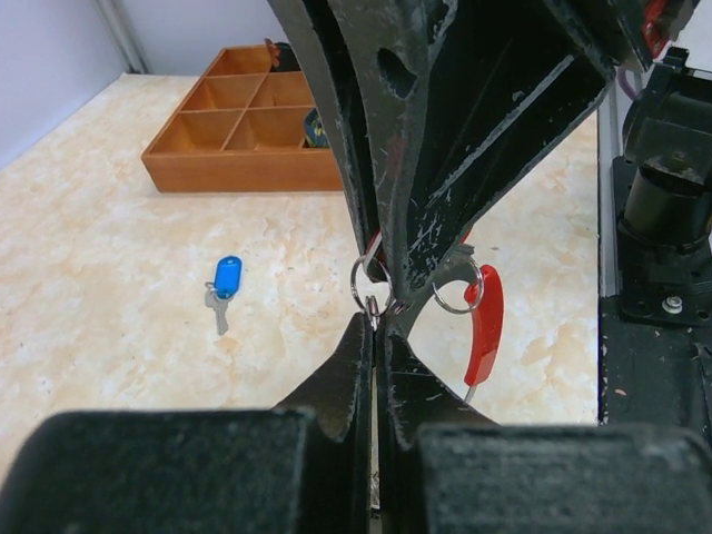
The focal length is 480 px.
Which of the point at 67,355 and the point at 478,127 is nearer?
the point at 478,127

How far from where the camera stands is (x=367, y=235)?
5.10 inches

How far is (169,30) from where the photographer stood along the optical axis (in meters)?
0.77

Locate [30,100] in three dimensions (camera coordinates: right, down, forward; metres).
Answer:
(-0.452, -0.232, 0.683)

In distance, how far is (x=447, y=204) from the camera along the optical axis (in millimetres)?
124

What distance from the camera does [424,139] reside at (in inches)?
4.11

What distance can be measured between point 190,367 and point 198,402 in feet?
0.11

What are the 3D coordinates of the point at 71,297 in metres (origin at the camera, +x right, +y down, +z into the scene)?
(-0.262, 0.028, 0.453)

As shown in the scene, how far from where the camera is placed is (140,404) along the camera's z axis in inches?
14.37

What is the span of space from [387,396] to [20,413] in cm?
40.0

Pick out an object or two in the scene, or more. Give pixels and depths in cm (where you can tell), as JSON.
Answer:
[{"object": "blue key", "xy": [225, 284], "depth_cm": 42.9}, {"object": "red key", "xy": [484, 324]}, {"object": "small metal ring", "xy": [369, 278]}]

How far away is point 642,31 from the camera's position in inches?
3.70

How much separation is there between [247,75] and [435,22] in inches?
23.10

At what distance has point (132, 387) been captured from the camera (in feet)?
1.23

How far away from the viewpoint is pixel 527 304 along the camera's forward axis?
37.5 centimetres

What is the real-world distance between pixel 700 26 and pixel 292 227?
351 mm

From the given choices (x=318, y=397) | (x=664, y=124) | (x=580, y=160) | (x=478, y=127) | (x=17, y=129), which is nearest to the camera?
(x=318, y=397)

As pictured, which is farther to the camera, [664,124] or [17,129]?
[17,129]
